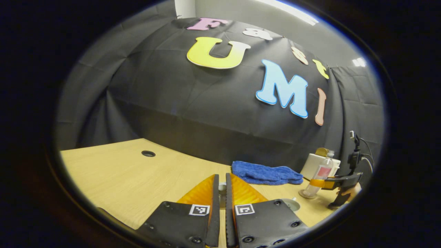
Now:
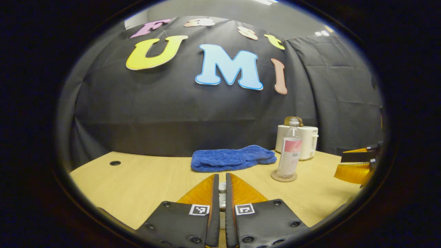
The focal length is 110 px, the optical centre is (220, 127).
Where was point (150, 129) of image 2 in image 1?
[198, 129]
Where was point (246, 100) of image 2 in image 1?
[291, 125]
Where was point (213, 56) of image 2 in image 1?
[272, 74]
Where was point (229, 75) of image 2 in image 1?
[284, 98]
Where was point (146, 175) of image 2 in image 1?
[188, 175]
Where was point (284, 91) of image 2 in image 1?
[321, 123]
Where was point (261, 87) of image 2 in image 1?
[306, 116]
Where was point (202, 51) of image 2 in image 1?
[264, 66]
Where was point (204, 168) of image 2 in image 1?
[247, 179]
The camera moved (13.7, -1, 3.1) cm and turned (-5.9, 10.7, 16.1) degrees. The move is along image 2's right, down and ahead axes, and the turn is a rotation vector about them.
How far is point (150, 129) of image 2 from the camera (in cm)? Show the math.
Match in image 1: (198, 129)
Lens distortion: too large to triangulate
Depth by eye ~ 44.3 cm
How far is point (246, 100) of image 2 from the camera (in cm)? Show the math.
Match in image 1: (291, 125)
Lens distortion: too large to triangulate
Depth by eye ~ 55.7 cm
